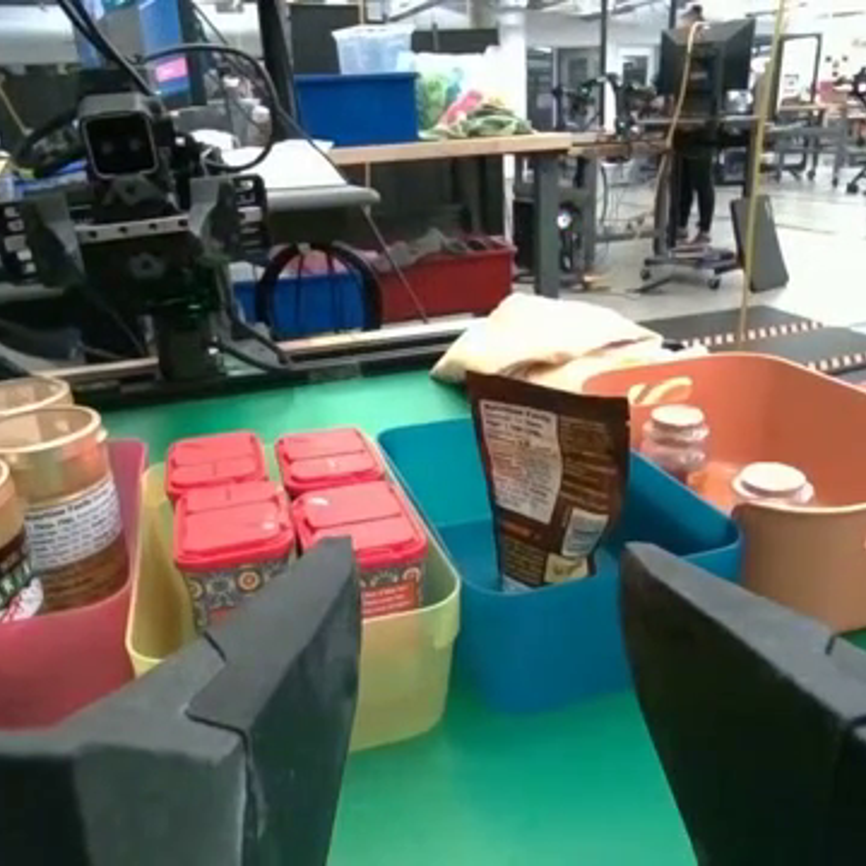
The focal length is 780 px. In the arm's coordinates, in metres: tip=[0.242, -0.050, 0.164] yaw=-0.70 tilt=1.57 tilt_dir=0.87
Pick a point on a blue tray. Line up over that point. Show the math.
Blue tray: pixel (540, 645)
Spot straight below the gripper: below the image
Offset right in the image ≈ 0.032 m
Offset up in the image ≈ 0.165 m
Image right, in the arm's axes = (cos(yaw), sin(yaw)) = (cos(-0.70), sin(-0.70)) = (0.765, -0.644)
Image up, in the arm's axes = (-sin(yaw), cos(yaw)) = (0.644, 0.765)
Move = offset right × image right + offset up × image up = 0.032 × (0.765, -0.644) + 0.165 × (0.644, 0.765) = (0.131, 0.106) m
Goal = tip + move = (0.242, -0.050) + (0.131, 0.106) = (0.373, 0.056) m
Length of the move = √(0.131² + 0.106²) = 0.169 m
Lined up to begin with (within 0.02 m)? 0.169 ≥ 0.02, so no
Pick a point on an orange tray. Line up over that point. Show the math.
Orange tray: pixel (855, 556)
Spot straight below the gripper: below the image
Offset right in the image ≈ 0.170 m
Offset up in the image ≈ 0.193 m
Image right, in the arm's axes = (cos(yaw), sin(yaw)) = (cos(-0.70), sin(-0.70)) = (0.765, -0.644)
Image up, in the arm's axes = (-sin(yaw), cos(yaw)) = (0.644, 0.765)
Move = offset right × image right + offset up × image up = 0.170 × (0.765, -0.644) + 0.193 × (0.644, 0.765) = (0.254, 0.038) m
Goal = tip + move = (0.242, -0.050) + (0.254, 0.038) = (0.496, -0.012) m
Length of the move = √(0.254² + 0.038²) = 0.257 m
Lined up to begin with (within 0.02 m)? 0.257 ≥ 0.02, so no
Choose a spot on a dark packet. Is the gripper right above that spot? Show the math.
Dark packet: pixel (549, 431)
Spot straight below the gripper: below the image
Offset right in the image ≈ 0.047 m
Offset up in the image ≈ 0.244 m
Image right, in the arm's axes = (cos(yaw), sin(yaw)) = (cos(-0.70), sin(-0.70)) = (0.765, -0.644)
Image up, in the arm's axes = (-sin(yaw), cos(yaw)) = (0.644, 0.765)
Move = offset right × image right + offset up × image up = 0.047 × (0.765, -0.644) + 0.244 × (0.644, 0.765) = (0.193, 0.156) m
Goal = tip + move = (0.242, -0.050) + (0.193, 0.156) = (0.435, 0.106) m
Length of the move = √(0.193² + 0.156²) = 0.248 m
Lined up (within 0.02 m)? 0.248 ≥ 0.02, so no
